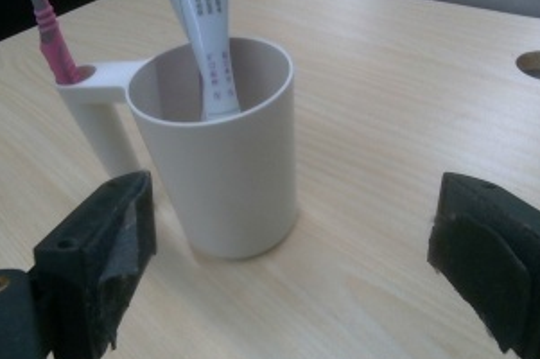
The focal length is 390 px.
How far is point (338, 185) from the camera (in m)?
0.248
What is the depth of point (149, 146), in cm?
17.3
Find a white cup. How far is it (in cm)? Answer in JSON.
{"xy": [223, 158], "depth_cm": 16.2}
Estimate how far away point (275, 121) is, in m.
0.161
